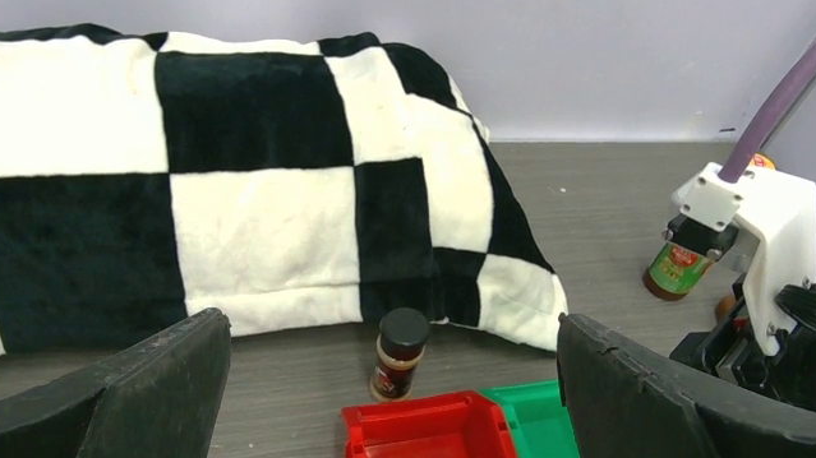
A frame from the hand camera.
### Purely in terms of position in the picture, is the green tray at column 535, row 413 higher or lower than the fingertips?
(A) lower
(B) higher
A

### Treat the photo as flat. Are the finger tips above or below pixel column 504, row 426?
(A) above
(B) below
A

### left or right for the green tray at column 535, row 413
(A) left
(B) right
B

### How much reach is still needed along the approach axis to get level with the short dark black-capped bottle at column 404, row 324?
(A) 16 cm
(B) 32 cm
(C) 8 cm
A

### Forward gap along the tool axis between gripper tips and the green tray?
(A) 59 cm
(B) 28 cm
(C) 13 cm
C

